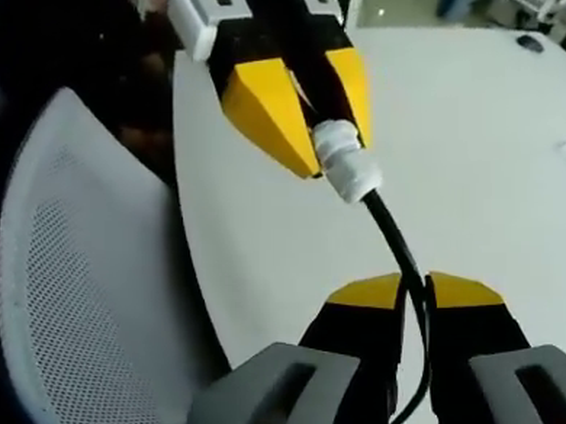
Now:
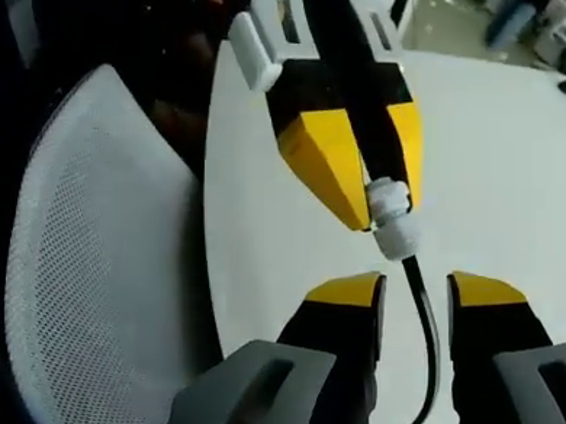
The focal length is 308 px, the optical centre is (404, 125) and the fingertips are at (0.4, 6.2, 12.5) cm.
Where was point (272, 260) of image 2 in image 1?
[258, 254]
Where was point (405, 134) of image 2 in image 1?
[347, 77]
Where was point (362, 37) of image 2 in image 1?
out of view
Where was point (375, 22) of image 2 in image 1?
out of view
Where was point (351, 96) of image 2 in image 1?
[287, 46]
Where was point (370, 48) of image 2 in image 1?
[305, 2]
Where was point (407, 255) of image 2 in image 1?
[366, 191]
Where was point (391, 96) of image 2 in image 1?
[329, 43]
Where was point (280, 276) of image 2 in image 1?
[270, 268]
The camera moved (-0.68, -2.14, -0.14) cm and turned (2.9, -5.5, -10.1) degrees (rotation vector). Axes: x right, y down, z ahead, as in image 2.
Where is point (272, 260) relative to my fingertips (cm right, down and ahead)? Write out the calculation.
Same point in image 1: (258, 254)
Lens distortion: too large to triangulate
Depth ≈ 26.5 cm
Right of the camera ≈ -13.1 cm
Down from the camera ≈ 13.4 cm
Offset = (right, down, depth) − fingertips = (-13.1, 13.4, 26.5) − (0.4, 6.2, 12.5) = (-13.5, 7.2, 14.0) cm
Is that point where the fingertips would close? no
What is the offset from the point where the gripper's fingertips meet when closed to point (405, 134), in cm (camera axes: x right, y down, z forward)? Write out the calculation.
Same point in image 1: (347, 77)
Lens distortion: small
Without the rotation = (347, 77) rotated by (-2.9, 5.5, 10.1) degrees = (385, 87)
Shift in y = 87 − 134 = -47 px
Pixels from centre = 87 − 125 = -38 px
Depth = (focal length × move down − pixels from centre × move ahead) ÷ shift = (308 × (-2.14) − (-38) × (-0.14)) ÷ (-47) = (-659.12 − 5.32) ÷ (-47) = -664.44 ÷ (-47) = 14.1 cm
Right of the camera = (x − centre x) × depth ÷ focal length = (405 − 404) × 14.1 ÷ 308 = 0.0 cm
Down from the camera = (y − centre y) × depth ÷ focal length = (134 − 125) × 14.1 ÷ 308 = 0.4 cm
Offset = (right, down, depth) − fingertips = (0.0, 0.4, 14.1) − (0.4, 6.2, 12.5) = (-0.4, -5.8, 1.6) cm
Is that point where the fingertips would close? no
